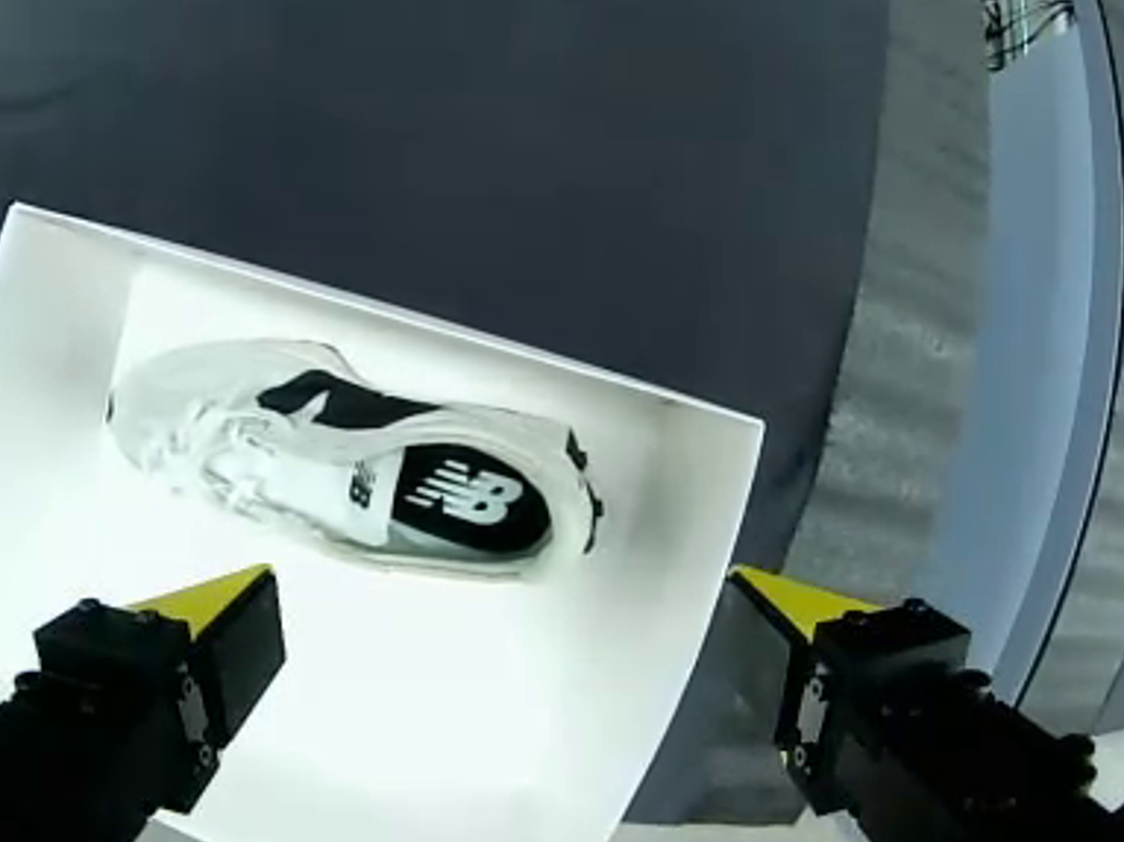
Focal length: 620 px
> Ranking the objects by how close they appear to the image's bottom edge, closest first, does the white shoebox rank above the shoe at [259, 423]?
yes
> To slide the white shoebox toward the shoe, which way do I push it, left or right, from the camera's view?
left
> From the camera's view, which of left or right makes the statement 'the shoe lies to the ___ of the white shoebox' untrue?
right
